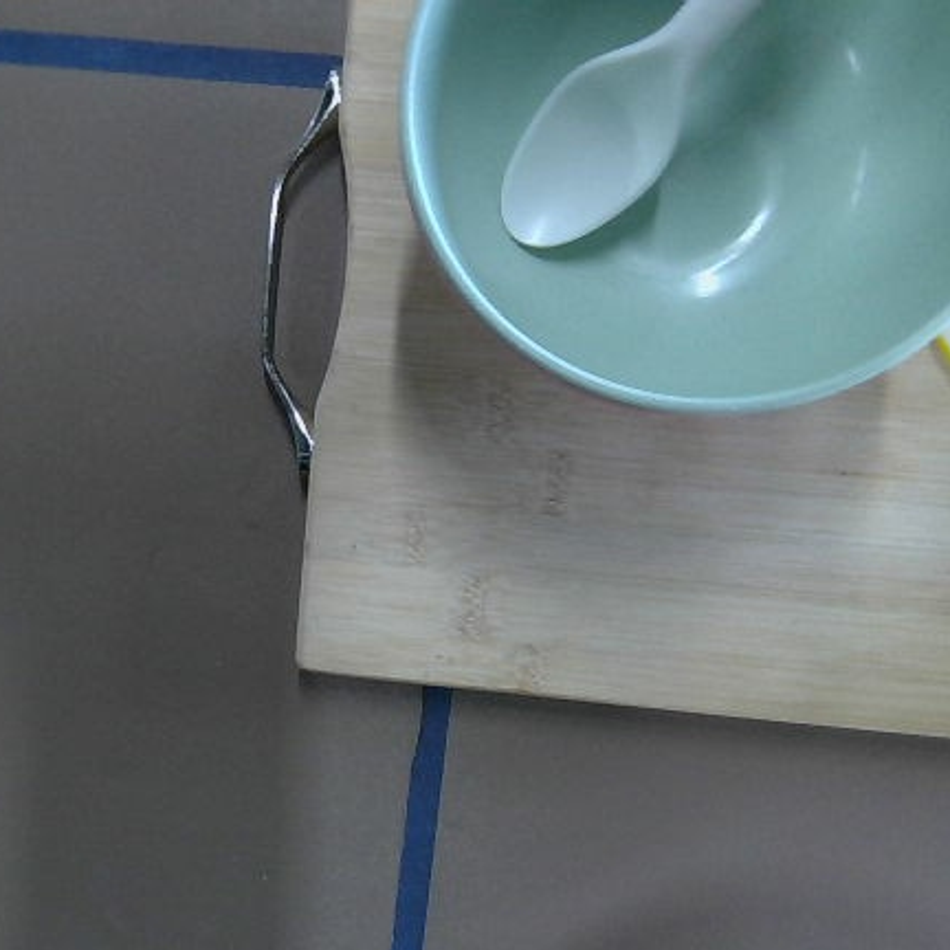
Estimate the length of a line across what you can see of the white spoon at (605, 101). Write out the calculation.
True size ~ 3.2 cm
Endpoints: (565, 78), (676, 142)
Size in the image = sqrt((676 - 565)**2 + (142 - 78)**2) = 128 px
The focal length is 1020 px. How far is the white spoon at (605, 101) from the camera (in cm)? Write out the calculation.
Depth = focal length * true size / size in the image = 1020 * 3.2 / 128 = 25.5 cm
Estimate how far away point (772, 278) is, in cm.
26.3
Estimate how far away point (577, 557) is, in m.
0.30
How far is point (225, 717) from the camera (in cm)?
32.1
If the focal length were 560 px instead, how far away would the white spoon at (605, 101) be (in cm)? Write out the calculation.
Depth = focal length * true size / size in the image = 560 * 3.2 / 128 = 14.0 cm
